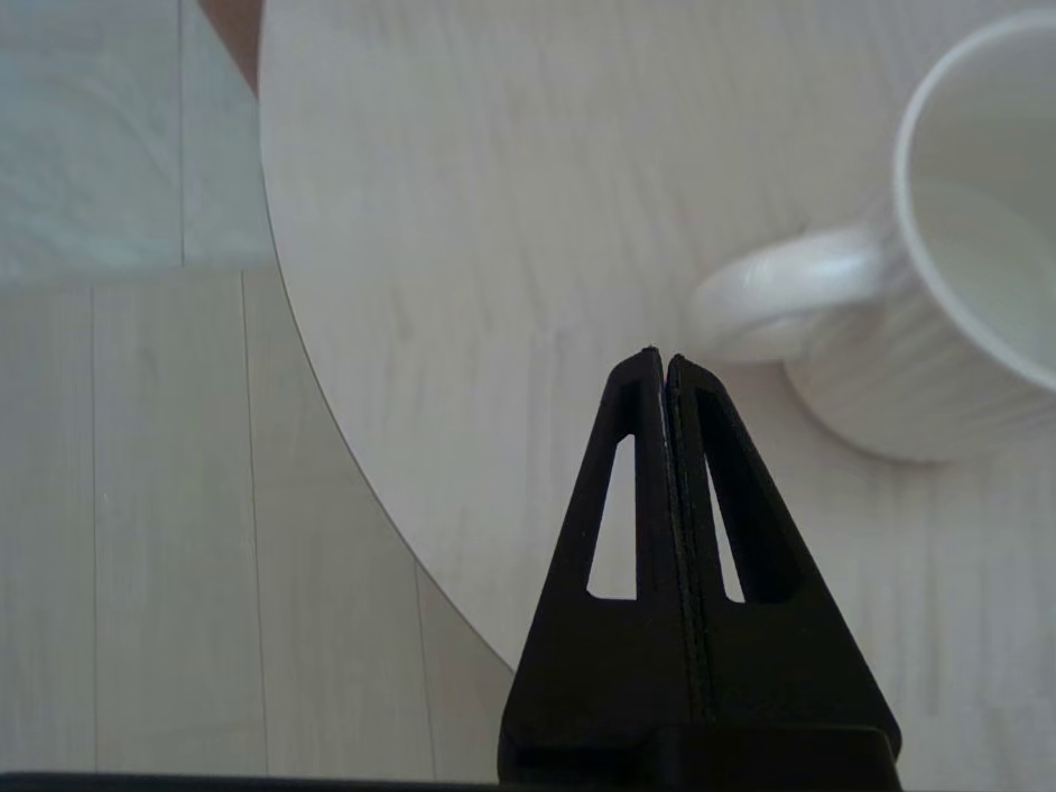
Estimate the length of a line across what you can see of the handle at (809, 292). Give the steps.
True size ≈ 4.7 cm
Opposite edges: (690, 330), (881, 270)
Size in the image = √((881 − 690)² + (330 − 270)²) = 200 px
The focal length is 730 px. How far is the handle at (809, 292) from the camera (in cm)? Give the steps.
Depth = focal length × true size ÷ size in the image = 730 × 4.7 ÷ 200 = 17.2 cm
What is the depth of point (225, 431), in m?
0.899
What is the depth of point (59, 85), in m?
0.932
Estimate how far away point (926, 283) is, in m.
0.144
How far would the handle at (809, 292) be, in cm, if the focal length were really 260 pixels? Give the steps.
Depth = focal length × true size ÷ size in the image = 260 × 4.7 ÷ 200 = 6.1 cm
